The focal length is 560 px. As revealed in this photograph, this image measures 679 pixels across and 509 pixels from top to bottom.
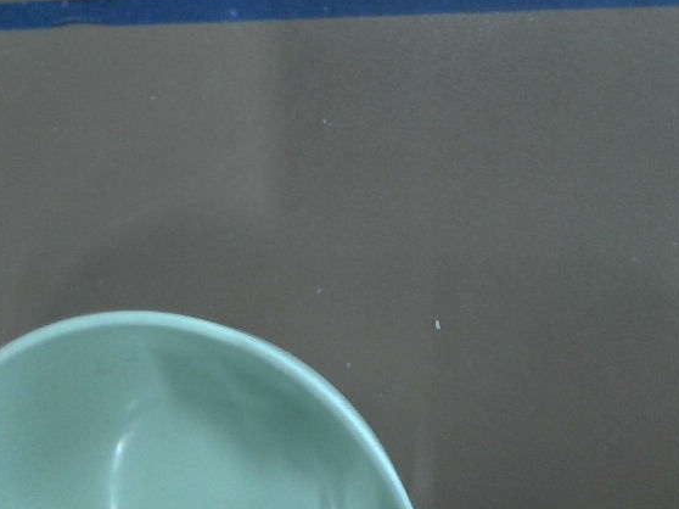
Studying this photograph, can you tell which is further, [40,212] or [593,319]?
[40,212]

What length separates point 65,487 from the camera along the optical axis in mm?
178

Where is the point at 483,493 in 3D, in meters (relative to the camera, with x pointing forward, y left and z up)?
(0.169, -0.044, -0.072)

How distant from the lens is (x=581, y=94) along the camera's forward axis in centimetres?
16.6

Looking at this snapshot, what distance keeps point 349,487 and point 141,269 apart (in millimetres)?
97

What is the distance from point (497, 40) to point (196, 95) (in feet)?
0.316

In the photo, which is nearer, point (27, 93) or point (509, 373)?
point (509, 373)

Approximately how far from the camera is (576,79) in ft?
0.546

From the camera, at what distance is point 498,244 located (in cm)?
16.9

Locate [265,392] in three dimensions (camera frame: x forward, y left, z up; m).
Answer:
(0.175, 0.023, -0.043)

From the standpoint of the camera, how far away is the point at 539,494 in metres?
0.166

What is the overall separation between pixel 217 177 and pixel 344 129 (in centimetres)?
4.4

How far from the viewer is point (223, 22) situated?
18.4 cm

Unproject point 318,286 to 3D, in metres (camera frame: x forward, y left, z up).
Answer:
(0.178, 0.007, -0.010)

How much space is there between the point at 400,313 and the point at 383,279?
12 mm

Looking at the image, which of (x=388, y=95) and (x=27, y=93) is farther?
(x=27, y=93)

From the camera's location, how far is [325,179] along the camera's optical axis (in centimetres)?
17.8

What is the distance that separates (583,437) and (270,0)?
166mm

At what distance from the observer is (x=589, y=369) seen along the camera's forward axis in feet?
0.540

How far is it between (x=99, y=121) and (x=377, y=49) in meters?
0.096

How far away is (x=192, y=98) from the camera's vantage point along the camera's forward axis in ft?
0.609
